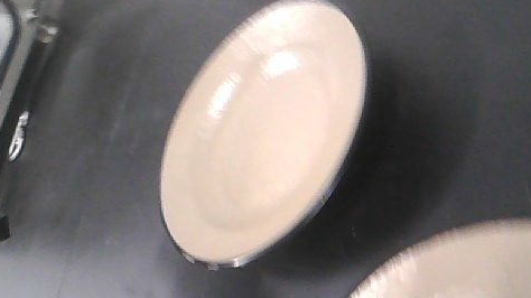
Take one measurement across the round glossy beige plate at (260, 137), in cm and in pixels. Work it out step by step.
Physical size ~ 20.0 cm
Opposite edges: (199, 260), (328, 2)
Apparent size = sqrt((328 - 199)**2 + (260 - 2)**2) = 288 px
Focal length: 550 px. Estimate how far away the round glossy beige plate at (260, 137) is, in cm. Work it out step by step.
Distance from the camera = focal length * physical size / apparent size = 550 * 20.0 / 288 = 38.2 cm
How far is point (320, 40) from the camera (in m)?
0.388
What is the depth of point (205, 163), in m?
0.457
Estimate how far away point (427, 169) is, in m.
0.356
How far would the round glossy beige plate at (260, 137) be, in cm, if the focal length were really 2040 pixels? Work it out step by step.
Distance from the camera = focal length * physical size / apparent size = 2040 * 20.0 / 288 = 141.7 cm
